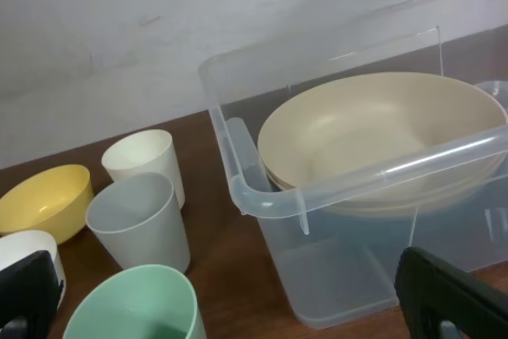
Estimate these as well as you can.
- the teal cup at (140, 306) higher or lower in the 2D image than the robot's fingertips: lower
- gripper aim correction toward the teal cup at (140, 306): left 59 mm, down 127 mm
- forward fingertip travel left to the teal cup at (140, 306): 91 mm
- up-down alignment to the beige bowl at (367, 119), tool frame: down 78 mm
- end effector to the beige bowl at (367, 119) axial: 296 mm
